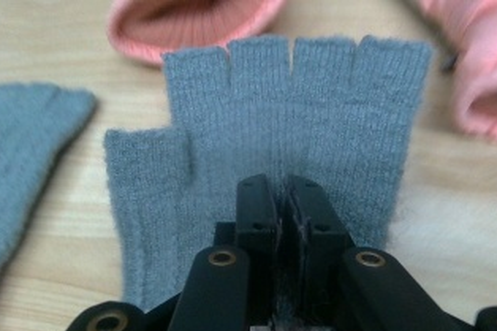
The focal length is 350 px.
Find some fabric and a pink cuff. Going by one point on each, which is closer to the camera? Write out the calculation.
Fabric: at (311, 121), depth ≈ 9.9 cm
Pink cuff: at (154, 27), depth ≈ 18.3 cm
Compare the depths: 9.9 < 18.3
Answer: fabric
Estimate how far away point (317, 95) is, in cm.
10.1
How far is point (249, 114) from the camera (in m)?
0.101
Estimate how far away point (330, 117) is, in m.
0.100
